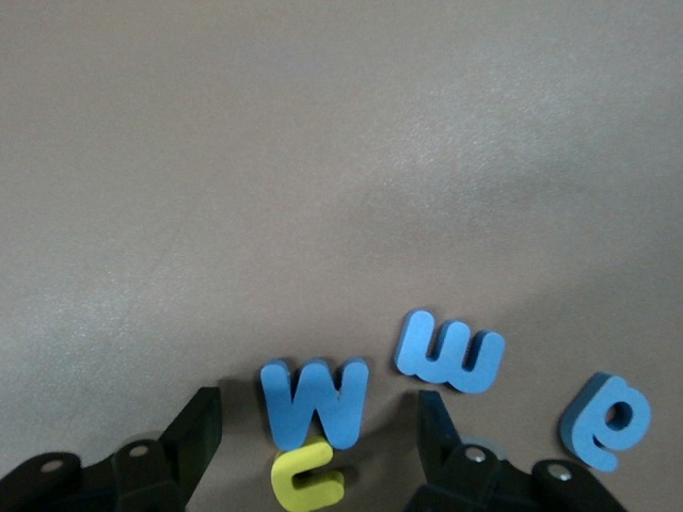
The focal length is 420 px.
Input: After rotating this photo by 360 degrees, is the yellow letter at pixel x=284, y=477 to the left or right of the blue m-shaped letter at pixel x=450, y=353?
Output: left
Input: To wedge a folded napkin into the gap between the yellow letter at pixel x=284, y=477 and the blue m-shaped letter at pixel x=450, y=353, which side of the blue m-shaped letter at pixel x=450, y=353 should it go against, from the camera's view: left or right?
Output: left
